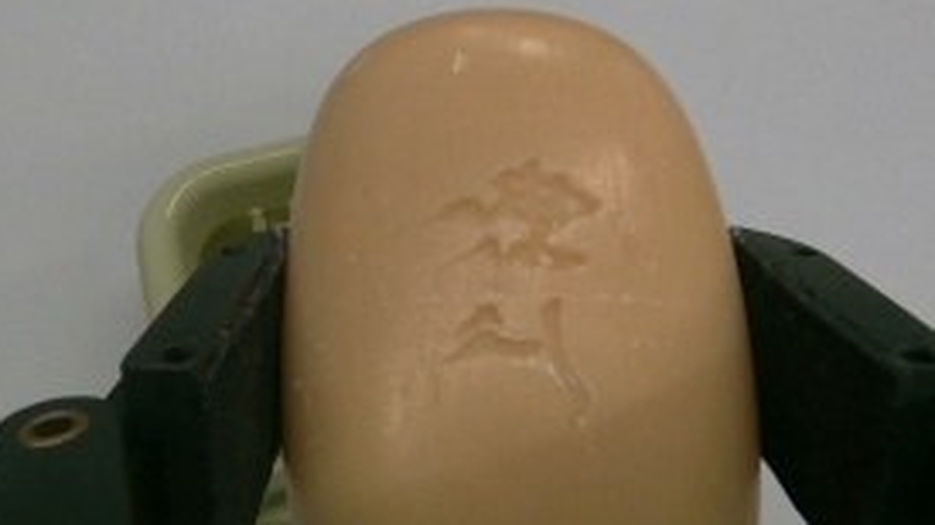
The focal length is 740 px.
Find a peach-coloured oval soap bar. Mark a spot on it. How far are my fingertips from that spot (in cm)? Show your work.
Where the fingertips would meet: at (493, 288), depth ≈ 11.4 cm
Peach-coloured oval soap bar: at (523, 403), depth ≈ 7.3 cm
Forward = object depth − fingertip depth = 7.3 − 11.4 = -4.1 cm
Right of the fingertips ≈ 0.0 cm
Down from the fingertips ≈ 0.9 cm
Total distance = √(forward² + right² + down²) = √((-4.1)² + 0.0² + 0.9²) = 4.2 cm
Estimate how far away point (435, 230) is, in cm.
8.0
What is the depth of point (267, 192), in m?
0.164
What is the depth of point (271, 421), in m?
0.084
